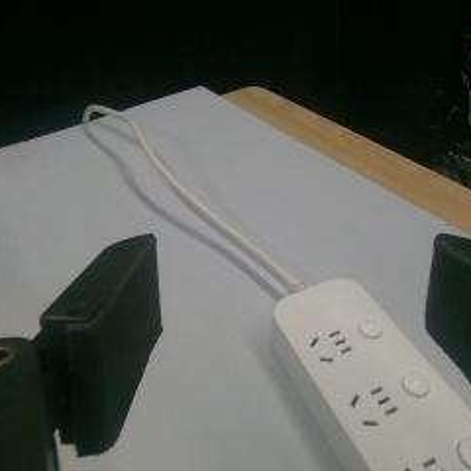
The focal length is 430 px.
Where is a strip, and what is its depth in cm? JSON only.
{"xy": [383, 383], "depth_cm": 23.7}
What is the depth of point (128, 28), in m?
0.62
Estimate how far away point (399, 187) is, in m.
0.46
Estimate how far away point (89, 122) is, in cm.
52.9
